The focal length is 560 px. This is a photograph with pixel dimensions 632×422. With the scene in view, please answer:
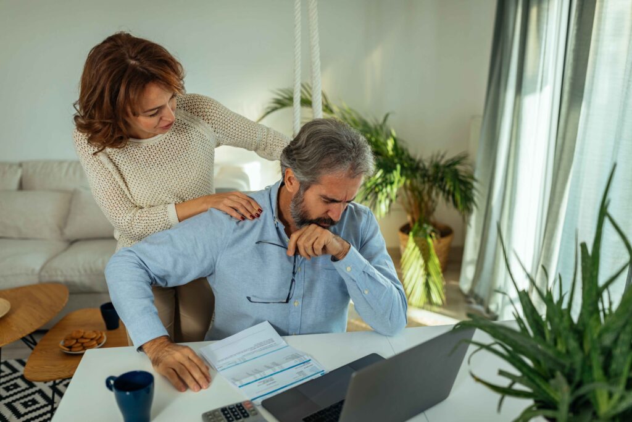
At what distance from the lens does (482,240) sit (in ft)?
10.9

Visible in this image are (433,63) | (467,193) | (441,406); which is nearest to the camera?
(441,406)

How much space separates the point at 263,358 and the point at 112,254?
208cm

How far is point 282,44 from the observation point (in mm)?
3842

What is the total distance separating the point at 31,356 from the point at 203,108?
118 cm

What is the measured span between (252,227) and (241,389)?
0.49 m

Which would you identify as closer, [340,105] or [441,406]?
[441,406]

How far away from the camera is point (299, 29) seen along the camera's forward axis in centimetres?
201

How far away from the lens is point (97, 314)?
8.47 feet

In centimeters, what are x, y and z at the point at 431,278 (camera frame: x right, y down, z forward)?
(69, 40, 337)

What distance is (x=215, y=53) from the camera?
12.6 feet

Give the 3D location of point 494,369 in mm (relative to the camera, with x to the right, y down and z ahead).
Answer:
(421, 375, 1327)

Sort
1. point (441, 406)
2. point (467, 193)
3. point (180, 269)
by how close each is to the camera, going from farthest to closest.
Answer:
point (467, 193) > point (180, 269) > point (441, 406)

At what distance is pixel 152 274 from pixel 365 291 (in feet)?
1.89

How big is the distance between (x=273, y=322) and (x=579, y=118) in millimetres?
1594

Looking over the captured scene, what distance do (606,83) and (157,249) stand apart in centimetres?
171

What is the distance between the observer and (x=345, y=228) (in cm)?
164

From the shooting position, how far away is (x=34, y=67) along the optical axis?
3.74 m

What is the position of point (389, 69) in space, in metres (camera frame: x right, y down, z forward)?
(0.51, -0.99, 3.92)

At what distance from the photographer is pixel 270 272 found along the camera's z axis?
156cm

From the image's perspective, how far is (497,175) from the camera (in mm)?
3111

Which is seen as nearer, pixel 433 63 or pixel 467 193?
pixel 467 193

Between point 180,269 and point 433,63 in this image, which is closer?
point 180,269
